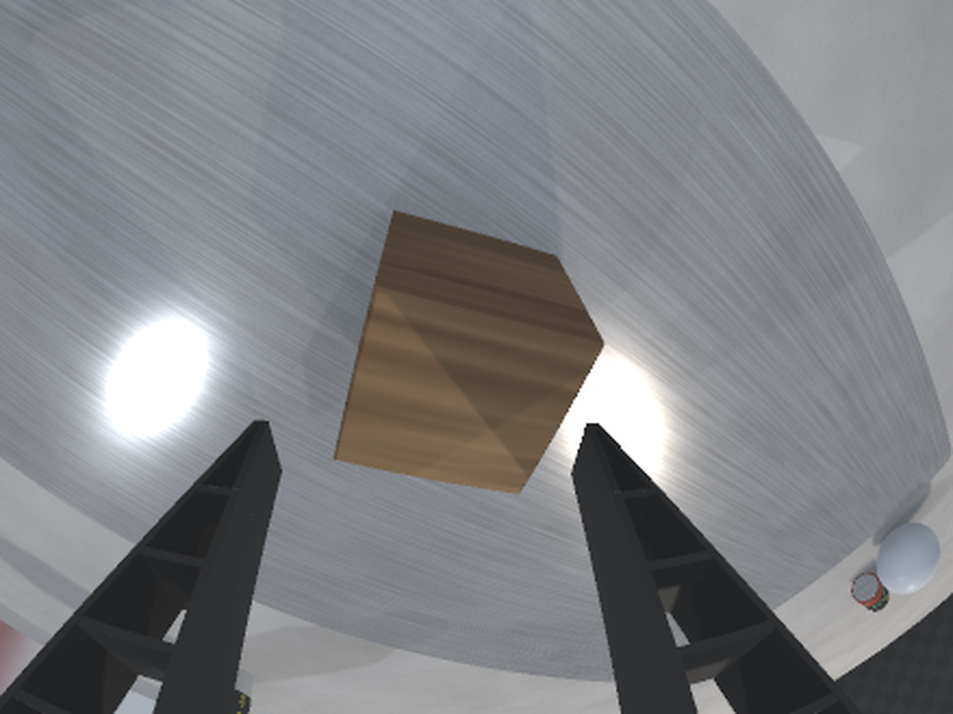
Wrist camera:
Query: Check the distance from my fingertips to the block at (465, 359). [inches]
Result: 1.9 inches.
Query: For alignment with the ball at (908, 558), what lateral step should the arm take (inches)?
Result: Right by 10.1 inches.
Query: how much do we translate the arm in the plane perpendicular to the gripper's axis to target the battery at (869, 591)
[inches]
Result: Right by 11.1 inches, down by 6.8 inches.
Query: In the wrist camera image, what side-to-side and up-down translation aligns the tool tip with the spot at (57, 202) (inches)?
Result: Left by 3.4 inches, up by 2.3 inches.
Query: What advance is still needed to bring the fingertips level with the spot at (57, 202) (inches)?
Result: 0.5 inches.
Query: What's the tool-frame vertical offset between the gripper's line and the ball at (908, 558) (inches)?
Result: Down by 4.4 inches.
